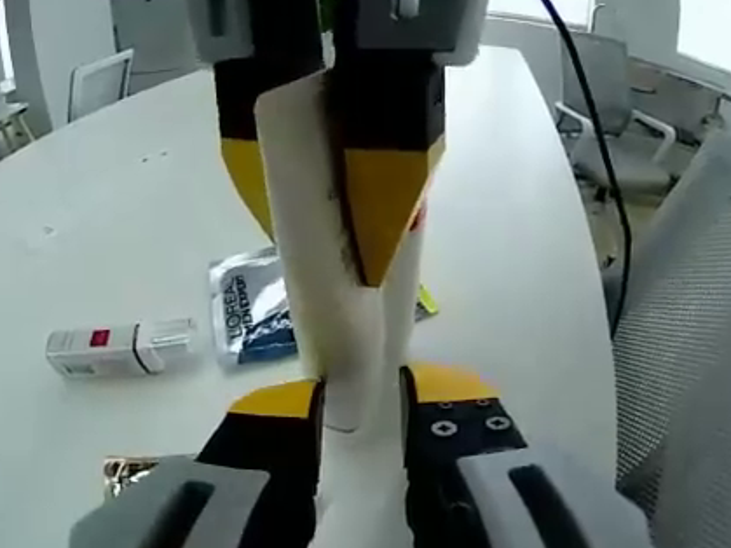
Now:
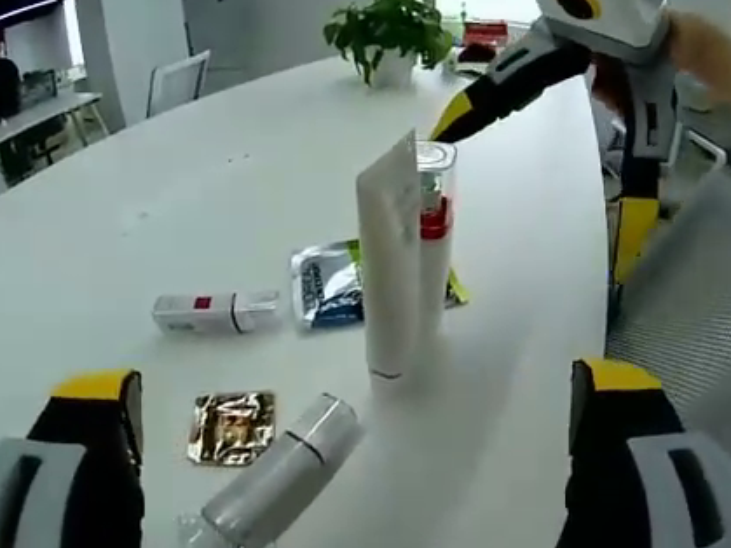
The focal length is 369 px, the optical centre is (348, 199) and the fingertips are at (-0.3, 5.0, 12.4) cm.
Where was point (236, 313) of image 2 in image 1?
[139, 350]
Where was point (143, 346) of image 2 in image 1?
[43, 395]
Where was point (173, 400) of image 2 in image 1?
[76, 470]
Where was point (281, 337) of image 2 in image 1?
[203, 377]
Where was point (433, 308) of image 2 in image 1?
[401, 323]
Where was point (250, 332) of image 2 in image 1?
[161, 373]
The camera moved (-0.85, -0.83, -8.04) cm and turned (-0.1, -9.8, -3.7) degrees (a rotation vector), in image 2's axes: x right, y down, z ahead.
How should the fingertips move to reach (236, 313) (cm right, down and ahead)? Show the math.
Same point in image 1: (139, 350)
Lens distortion: too large to triangulate
Estimated depth ≈ 29.6 cm
Right of the camera ≈ -9.6 cm
Down from the camera ≈ 9.8 cm
From the fingertips = (right, down, depth) - fingertips = (-9.6, 9.8, 29.6) - (-0.3, 5.0, 12.4) = (-9.3, 4.8, 17.2) cm
Between the fingers? no
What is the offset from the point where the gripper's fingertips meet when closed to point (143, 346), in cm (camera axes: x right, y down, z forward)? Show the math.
Same point in image 1: (43, 395)
Lens distortion: too large to triangulate
Estimated depth ≈ 28.9 cm
Right of the camera ≈ -19.3 cm
Down from the camera ≈ 13.9 cm
From the fingertips = (right, down, depth) - fingertips = (-19.3, 13.9, 28.9) - (-0.3, 5.0, 12.4) = (-19.0, 8.9, 16.5) cm
Between the fingers? no
